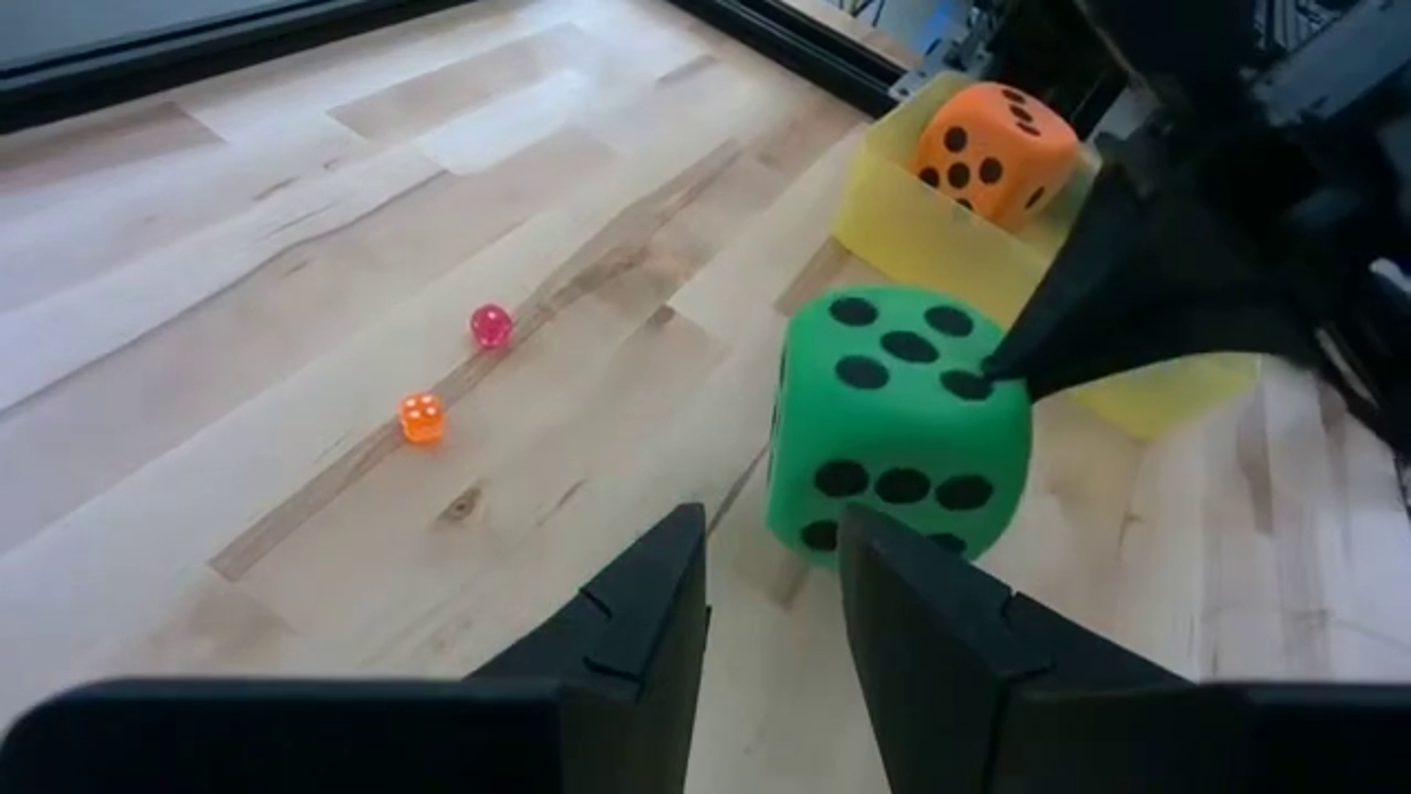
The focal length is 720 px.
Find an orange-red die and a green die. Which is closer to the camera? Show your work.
Orange-red die: pixel (997, 153), depth ≈ 44.5 cm
Green die: pixel (905, 437), depth ≈ 21.3 cm
Depths: 21.3 < 44.5
Closer to the camera: green die
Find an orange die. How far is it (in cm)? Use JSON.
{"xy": [424, 415], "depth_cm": 28.1}
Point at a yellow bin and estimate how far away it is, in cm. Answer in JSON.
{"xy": [905, 228], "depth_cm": 43.0}
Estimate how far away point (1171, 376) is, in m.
0.389
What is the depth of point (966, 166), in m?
0.463
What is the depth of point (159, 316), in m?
0.286
